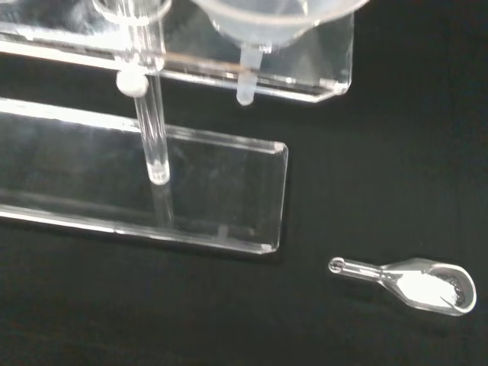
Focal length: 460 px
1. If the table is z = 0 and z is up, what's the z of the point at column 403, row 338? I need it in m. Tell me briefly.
Its height is 0.000 metres.
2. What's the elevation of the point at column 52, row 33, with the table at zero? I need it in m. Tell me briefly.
Its height is 0.180 metres.
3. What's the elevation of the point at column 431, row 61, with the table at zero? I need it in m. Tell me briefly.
Its height is 0.000 metres.
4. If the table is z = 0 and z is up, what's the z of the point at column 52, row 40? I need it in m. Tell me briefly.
Its height is 0.179 metres.
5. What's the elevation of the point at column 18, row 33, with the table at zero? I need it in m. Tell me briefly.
Its height is 0.179 metres.
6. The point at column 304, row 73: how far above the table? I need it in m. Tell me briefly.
It's 0.185 metres up.
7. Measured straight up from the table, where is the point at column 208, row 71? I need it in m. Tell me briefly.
It's 0.180 metres up.
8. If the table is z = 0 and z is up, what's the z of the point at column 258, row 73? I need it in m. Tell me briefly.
It's 0.183 metres up.
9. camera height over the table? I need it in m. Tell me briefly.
It's 0.334 metres up.
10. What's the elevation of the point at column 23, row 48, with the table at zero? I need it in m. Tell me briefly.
Its height is 0.175 metres.
